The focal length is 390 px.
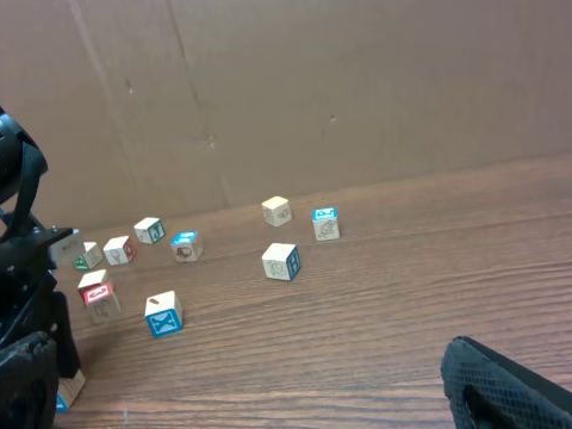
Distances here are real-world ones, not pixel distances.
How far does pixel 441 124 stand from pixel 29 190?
52.6 cm

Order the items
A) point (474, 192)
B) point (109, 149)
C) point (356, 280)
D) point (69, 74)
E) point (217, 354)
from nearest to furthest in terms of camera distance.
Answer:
point (217, 354) → point (356, 280) → point (474, 192) → point (69, 74) → point (109, 149)

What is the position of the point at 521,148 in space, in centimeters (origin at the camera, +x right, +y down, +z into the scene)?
(34.1, -9.6, 58.3)

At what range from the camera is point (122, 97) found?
58.2 cm

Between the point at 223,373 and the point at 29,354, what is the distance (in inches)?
10.86

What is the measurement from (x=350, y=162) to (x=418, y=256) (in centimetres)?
22.2

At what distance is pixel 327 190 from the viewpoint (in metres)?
0.631

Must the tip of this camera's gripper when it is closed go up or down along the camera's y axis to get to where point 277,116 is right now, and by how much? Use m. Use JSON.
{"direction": "up", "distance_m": 0.182}

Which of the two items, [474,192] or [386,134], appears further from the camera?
[386,134]

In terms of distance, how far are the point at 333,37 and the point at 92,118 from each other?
39.3cm

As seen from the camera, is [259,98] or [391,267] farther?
[259,98]

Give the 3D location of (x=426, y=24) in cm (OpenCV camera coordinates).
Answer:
(18.3, -25.0, 51.7)

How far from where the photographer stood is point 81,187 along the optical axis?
0.662 metres

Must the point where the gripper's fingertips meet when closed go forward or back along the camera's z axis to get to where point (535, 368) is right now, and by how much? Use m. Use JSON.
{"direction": "forward", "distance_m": 0.191}

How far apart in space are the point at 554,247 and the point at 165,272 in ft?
1.450

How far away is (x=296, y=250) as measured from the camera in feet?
1.433

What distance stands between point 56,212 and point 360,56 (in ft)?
1.945

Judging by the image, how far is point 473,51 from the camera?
52.9 cm

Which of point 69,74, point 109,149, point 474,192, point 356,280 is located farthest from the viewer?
point 109,149

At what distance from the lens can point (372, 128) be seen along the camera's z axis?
1.909 ft

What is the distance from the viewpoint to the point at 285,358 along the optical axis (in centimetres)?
33.6

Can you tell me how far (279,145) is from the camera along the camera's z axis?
603mm

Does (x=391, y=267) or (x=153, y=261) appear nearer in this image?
(x=391, y=267)

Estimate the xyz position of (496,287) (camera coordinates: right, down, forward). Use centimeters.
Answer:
(19.1, 6.7, 36.5)

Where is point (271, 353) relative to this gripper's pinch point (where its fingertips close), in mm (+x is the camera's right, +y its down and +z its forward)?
(-7, 89, 250)

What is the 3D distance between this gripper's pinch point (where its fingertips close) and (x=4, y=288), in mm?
268

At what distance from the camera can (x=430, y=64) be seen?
53.9 centimetres
